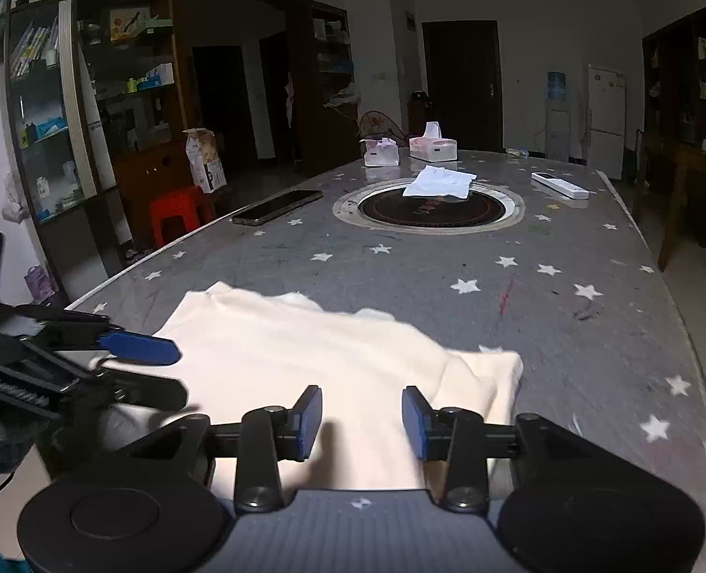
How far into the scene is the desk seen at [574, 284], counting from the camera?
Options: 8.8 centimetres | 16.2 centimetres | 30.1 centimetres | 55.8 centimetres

30.1 centimetres

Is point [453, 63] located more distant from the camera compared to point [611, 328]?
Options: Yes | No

Yes

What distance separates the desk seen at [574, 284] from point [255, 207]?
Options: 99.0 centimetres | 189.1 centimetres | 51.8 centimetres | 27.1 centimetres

51.8 centimetres

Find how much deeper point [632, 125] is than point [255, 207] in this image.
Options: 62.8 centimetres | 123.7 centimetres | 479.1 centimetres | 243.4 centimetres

243.4 centimetres

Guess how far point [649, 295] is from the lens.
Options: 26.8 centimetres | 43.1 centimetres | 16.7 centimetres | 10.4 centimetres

26.8 centimetres

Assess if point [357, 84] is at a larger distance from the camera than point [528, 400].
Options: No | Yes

Yes

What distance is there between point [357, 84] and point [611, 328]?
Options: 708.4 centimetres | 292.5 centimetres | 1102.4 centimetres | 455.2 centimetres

455.2 centimetres

